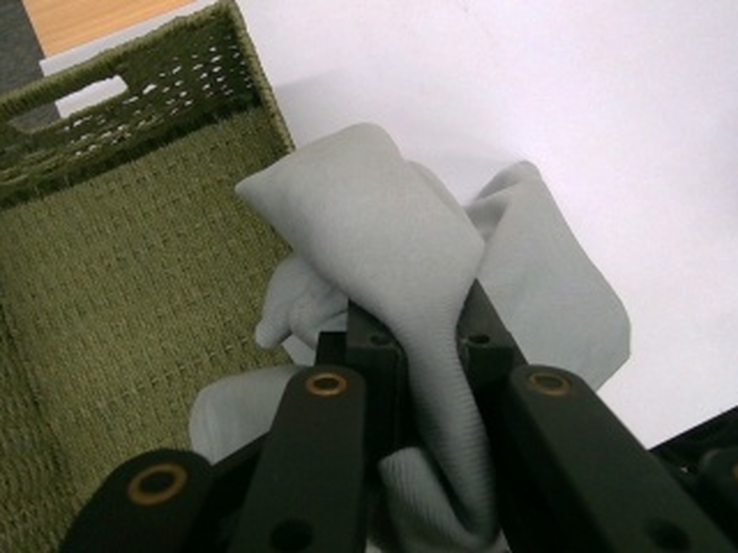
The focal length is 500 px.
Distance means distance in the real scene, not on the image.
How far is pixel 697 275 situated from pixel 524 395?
436 mm

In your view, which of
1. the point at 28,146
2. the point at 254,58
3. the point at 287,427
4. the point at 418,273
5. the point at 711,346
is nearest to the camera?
the point at 287,427

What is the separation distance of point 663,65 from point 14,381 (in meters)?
0.586

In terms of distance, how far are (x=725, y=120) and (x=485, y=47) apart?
0.219 m

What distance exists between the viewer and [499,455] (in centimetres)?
7.8

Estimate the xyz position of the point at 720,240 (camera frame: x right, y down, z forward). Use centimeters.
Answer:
(29.9, -3.0, 42.9)

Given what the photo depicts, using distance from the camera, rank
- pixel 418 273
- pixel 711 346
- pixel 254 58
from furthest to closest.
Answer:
pixel 711 346 → pixel 254 58 → pixel 418 273

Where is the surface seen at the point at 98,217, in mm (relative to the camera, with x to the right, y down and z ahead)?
(-216, -47, 392)

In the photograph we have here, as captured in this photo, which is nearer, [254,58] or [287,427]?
[287,427]

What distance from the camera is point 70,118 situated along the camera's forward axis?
34.2 cm

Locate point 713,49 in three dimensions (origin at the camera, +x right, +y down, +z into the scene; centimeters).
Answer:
(30.5, -20.1, 44.6)

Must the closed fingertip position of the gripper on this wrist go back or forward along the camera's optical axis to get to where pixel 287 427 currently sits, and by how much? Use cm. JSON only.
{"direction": "back", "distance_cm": 5.0}

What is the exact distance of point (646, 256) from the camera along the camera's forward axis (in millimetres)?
424

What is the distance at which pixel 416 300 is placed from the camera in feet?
0.298

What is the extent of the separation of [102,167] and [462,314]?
387mm

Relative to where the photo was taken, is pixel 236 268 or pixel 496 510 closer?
pixel 496 510

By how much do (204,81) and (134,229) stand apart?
0.127 meters

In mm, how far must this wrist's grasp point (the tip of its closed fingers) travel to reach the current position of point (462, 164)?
332

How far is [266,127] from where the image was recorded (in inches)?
16.01

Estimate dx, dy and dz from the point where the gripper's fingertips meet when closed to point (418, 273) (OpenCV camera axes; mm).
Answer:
(2, -8, -19)

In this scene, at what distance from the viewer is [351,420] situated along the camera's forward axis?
6.6 centimetres

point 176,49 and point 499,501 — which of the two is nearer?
point 499,501

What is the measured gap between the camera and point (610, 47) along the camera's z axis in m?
0.440

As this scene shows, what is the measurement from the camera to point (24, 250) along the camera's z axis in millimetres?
386

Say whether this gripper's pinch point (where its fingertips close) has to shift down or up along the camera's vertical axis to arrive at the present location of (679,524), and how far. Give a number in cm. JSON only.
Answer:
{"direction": "down", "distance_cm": 1.6}

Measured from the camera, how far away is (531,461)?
0.065m

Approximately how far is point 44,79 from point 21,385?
8.72 inches
